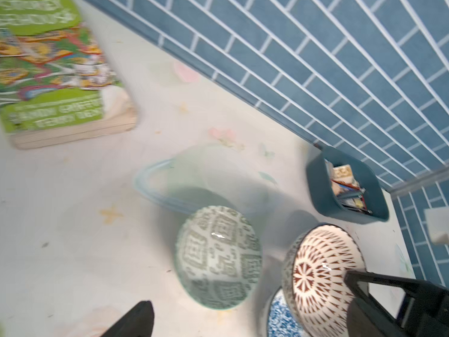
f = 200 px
With respect to the gripper tips, the lateral displacement of the patterned outer bowl at <218, 250> is 41 millimeters left.
The approach-axis offset between the TCP and the patterned outer bowl at <218, 250> is 145 millimeters.
